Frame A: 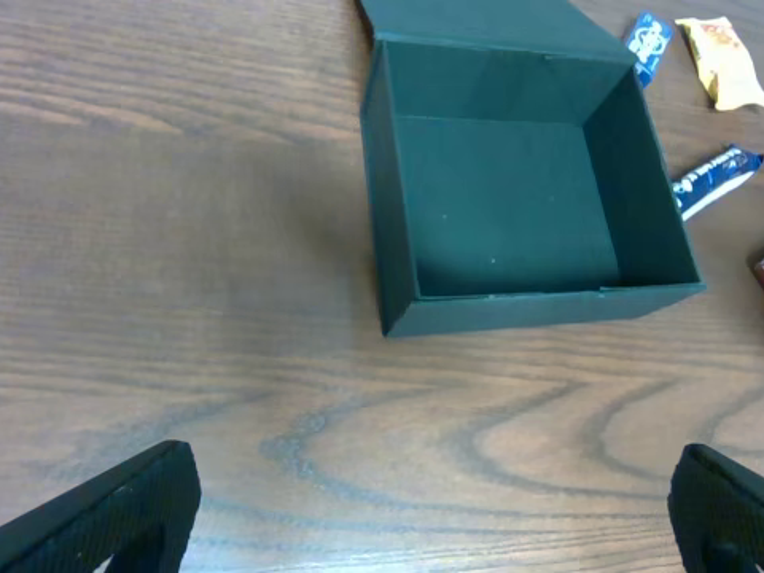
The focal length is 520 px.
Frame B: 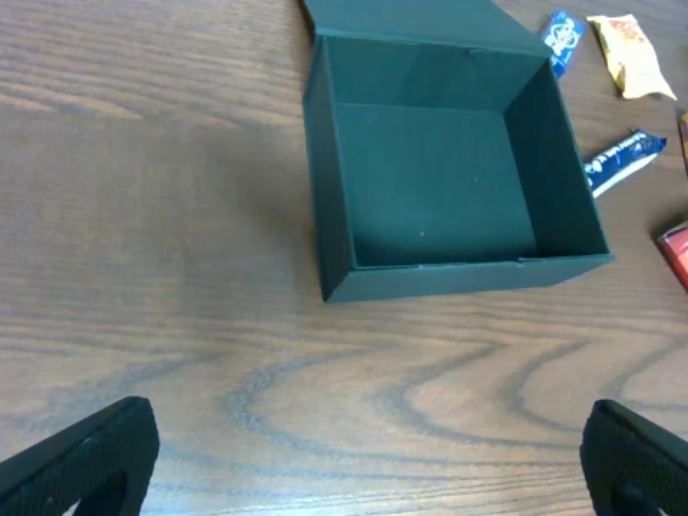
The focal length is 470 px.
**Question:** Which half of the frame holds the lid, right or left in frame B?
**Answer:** right

